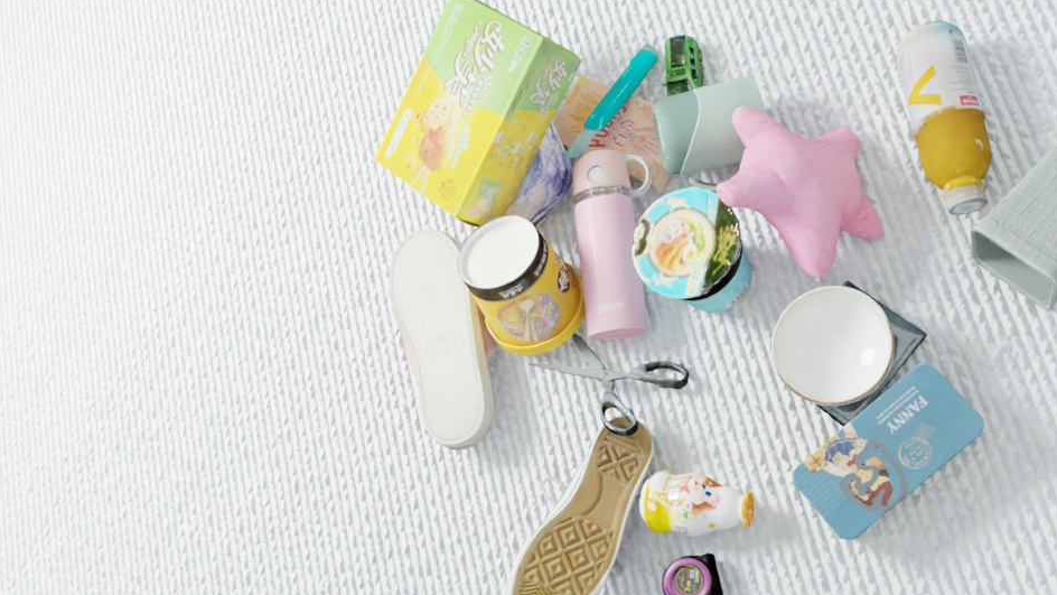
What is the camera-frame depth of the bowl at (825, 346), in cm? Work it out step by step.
Edge pixels: (771, 346), (894, 346)
True size across the line of sight: about 11.8 cm
Apparent size = 894 - 771 = 123 px
Focal length: about 1030 px
Depth = focal length * true size / apparent size = 1030 * 11.8 / 123 = 98.8 cm
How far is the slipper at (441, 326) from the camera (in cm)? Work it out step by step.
Edge pixels: (417, 231), (473, 444)
True size across the line of sight: about 25.1 cm
Apparent size = sqrt((473 - 417)^2 + (444 - 231)^2) = 220 px
Depth = focal length * true size / apparent size = 1030 * 25.1 / 220 = 117.5 cm
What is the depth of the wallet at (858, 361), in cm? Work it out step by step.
Edge pixels: (782, 312), (889, 385)
True size across the line of sight: about 12.8 cm
Apparent size = sqrt((889 - 782)^2 + (385 - 312)^2) = 130 px
Depth = focal length * true size / apparent size = 1030 * 12.8 / 130 = 101.4 cm
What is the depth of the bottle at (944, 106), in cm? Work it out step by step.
Edge pixels: (926, 23), (970, 213)
True size across the line of sight: about 19.0 cm
Apparent size = sqrt((970 - 926)^2 + (213 - 23)^2) = 195 px
Depth = focal length * true size / apparent size = 1030 * 19.0 / 195 = 100.4 cm
